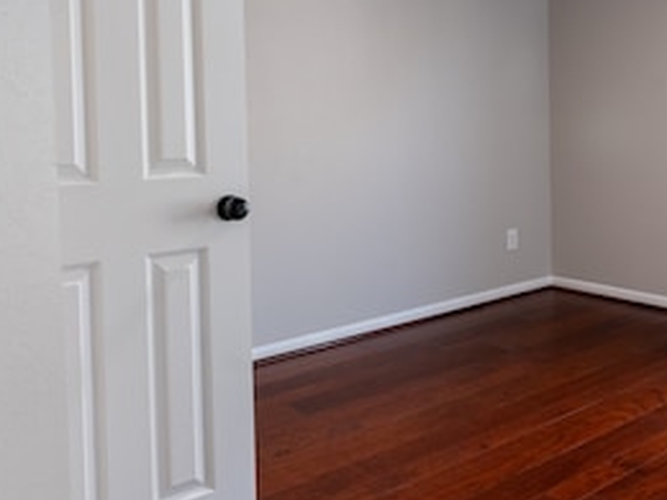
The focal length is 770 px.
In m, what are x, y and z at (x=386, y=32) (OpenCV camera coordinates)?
(0.29, -1.20, 4.17)

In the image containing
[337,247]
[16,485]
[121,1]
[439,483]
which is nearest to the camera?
[16,485]

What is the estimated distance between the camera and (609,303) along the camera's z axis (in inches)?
180

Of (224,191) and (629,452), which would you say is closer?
(224,191)

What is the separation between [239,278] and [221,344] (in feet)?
0.56

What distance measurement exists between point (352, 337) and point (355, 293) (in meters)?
0.23

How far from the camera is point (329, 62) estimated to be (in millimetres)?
4013

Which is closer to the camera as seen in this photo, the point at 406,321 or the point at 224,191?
the point at 224,191

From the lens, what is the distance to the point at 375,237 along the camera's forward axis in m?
4.31

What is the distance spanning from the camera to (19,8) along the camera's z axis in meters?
0.99

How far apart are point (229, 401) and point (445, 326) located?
7.66 ft

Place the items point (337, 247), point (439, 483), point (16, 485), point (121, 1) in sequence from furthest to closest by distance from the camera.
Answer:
point (337, 247) > point (439, 483) > point (121, 1) > point (16, 485)

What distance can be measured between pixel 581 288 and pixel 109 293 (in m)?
3.58

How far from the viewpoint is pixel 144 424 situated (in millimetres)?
2067

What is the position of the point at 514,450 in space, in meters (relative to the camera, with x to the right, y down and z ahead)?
(0.64, 0.69, 2.76)

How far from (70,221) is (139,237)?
6.5 inches

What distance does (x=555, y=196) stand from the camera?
4950 millimetres

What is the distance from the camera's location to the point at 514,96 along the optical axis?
15.5 ft

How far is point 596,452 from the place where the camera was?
267 centimetres

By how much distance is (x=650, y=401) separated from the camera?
3045 mm

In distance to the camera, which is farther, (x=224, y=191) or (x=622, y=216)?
(x=622, y=216)

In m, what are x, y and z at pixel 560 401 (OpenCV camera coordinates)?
(0.93, 0.61, 3.13)

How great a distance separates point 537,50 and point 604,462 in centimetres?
300
